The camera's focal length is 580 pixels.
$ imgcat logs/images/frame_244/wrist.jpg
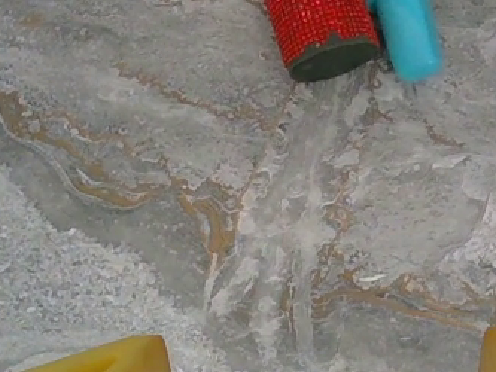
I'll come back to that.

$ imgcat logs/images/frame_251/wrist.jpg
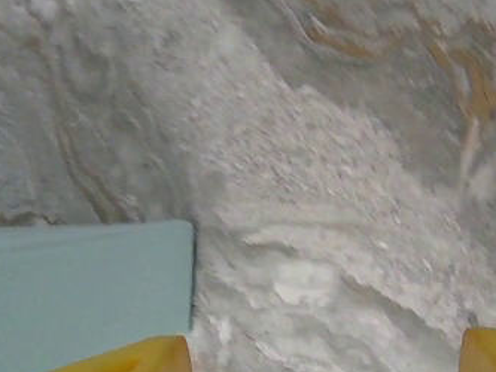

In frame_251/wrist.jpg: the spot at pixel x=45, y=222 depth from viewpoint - 0.270m.
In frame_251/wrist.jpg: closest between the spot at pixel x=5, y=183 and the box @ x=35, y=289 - The box @ x=35, y=289.
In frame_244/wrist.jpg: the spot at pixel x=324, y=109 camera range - 0.246m.
